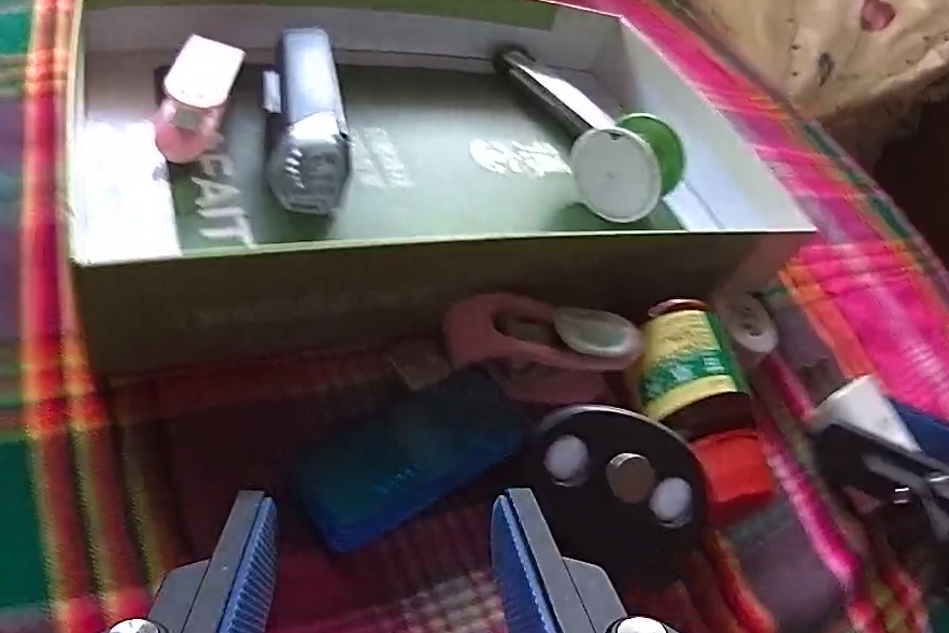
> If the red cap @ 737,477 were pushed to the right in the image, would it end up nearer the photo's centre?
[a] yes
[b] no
[b]
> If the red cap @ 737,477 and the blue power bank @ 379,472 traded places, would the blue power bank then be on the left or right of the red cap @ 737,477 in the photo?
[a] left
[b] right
[b]
